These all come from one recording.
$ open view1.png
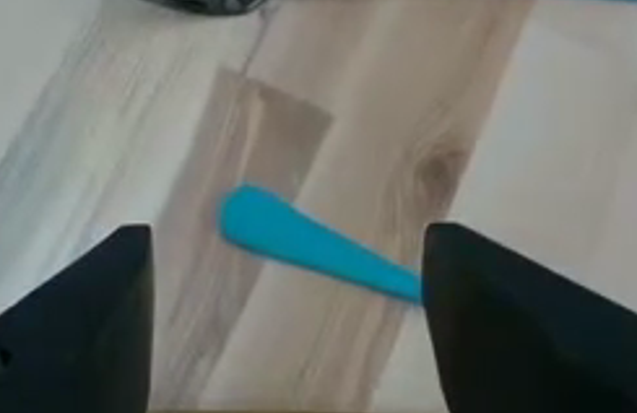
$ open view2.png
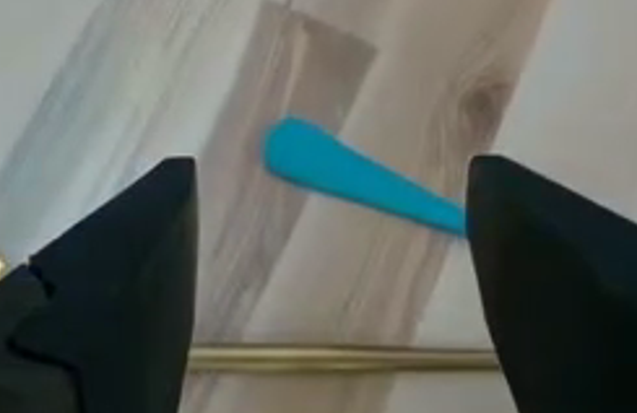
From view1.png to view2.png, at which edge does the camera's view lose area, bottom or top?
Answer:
top
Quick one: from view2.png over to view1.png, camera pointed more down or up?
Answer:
up
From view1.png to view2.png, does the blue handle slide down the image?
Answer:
no
